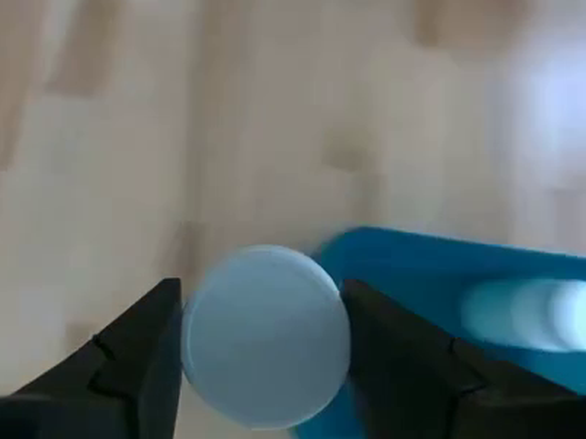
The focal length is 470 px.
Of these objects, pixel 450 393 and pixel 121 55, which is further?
pixel 121 55

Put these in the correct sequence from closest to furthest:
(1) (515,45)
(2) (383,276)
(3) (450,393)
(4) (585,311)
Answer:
(3) (450,393), (4) (585,311), (2) (383,276), (1) (515,45)

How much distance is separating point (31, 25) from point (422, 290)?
29.4 centimetres

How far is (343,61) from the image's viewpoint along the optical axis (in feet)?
1.077

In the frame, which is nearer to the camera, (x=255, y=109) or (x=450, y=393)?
(x=450, y=393)

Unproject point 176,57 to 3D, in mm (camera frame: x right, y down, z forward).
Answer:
(-73, -102, 290)

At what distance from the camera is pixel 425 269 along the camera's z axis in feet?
1.048

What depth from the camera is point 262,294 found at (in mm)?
98

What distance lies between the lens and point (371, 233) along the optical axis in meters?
0.249

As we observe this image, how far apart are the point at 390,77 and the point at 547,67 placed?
5.21 inches

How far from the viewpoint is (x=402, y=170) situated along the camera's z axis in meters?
0.330

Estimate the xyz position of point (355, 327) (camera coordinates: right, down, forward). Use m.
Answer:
(0.012, 0.021, 0.094)

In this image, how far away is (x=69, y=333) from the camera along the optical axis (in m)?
0.247

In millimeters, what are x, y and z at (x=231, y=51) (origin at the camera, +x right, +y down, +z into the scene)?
(-40, -108, 303)

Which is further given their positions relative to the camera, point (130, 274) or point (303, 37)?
point (303, 37)

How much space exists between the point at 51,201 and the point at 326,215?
167 mm

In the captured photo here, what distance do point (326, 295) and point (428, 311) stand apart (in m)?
0.239

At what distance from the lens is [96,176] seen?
26.4 cm

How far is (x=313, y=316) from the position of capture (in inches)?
3.88

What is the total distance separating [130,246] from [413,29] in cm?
24.8

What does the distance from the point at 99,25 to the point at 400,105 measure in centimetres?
20.4

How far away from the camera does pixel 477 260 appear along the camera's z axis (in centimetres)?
29.0

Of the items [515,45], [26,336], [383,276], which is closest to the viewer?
[26,336]
